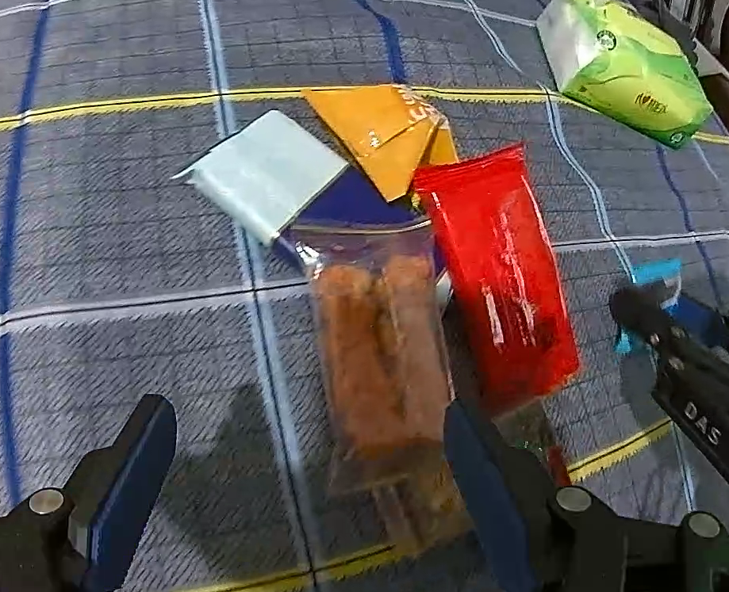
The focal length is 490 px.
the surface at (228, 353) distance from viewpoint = 18 cm
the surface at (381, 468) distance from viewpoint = 15 cm
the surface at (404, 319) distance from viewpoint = 16 cm
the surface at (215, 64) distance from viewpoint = 23 cm
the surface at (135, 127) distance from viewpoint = 20 cm
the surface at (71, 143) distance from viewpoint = 19 cm
